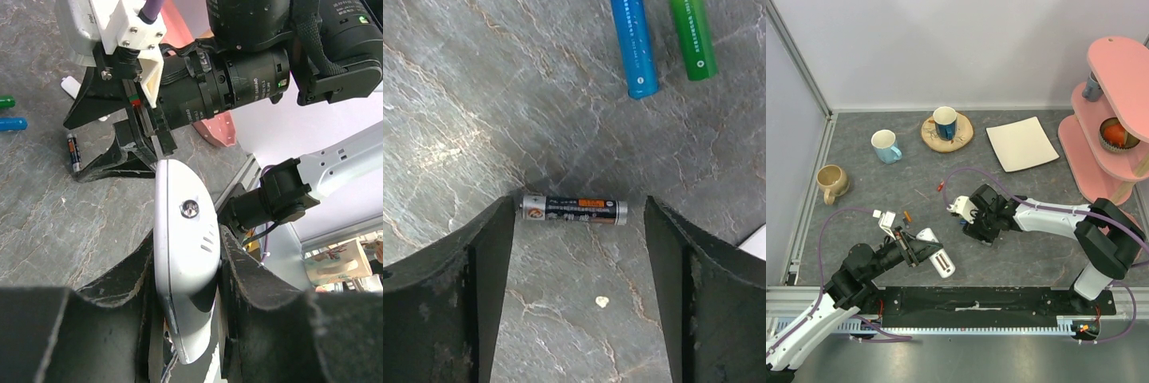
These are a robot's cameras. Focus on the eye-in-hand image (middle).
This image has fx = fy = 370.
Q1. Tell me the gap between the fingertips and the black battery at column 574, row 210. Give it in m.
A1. 0.003 meters

